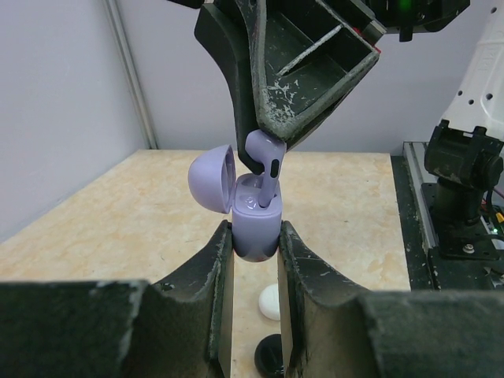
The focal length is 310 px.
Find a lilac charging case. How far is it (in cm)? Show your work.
Location: (216, 188)
Endpoints: (207, 152), (277, 244)
Span in the image = sqrt((277 - 207)**2 + (244 - 152)**2) = 116 px
True span ~ 4.7 cm
Distance from the camera = focal length * true span / span in the image = 310 * 4.7 / 116 = 12.6 cm
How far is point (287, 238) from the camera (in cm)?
11.9
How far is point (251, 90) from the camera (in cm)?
14.7
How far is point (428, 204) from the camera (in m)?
0.515
